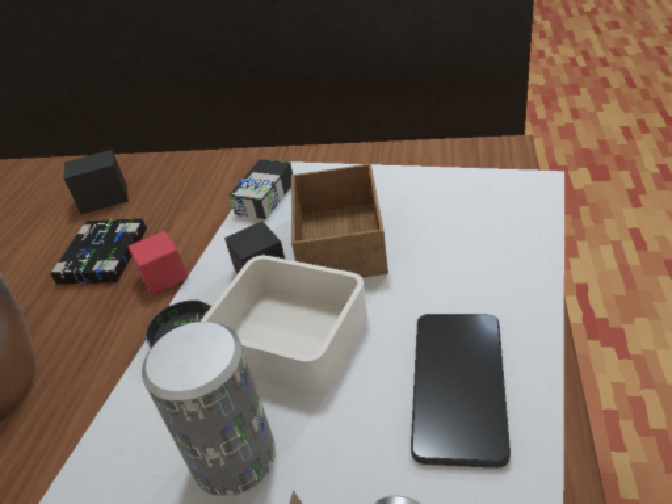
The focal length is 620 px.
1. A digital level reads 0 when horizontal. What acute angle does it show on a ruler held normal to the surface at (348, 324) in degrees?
1 degree
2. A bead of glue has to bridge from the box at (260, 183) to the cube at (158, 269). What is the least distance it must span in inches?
3.6in
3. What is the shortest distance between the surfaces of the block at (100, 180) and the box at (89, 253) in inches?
1.8in
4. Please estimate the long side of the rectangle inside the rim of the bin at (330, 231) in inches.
4.6in
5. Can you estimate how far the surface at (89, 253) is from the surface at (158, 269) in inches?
4.3in
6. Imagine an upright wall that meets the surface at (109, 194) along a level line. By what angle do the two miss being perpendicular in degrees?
90 degrees
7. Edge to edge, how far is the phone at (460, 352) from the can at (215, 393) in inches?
4.0in
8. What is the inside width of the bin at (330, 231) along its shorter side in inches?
3.2in
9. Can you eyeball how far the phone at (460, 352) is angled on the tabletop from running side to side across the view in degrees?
82 degrees
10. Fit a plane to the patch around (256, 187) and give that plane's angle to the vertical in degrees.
90 degrees
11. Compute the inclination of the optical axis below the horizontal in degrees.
39 degrees
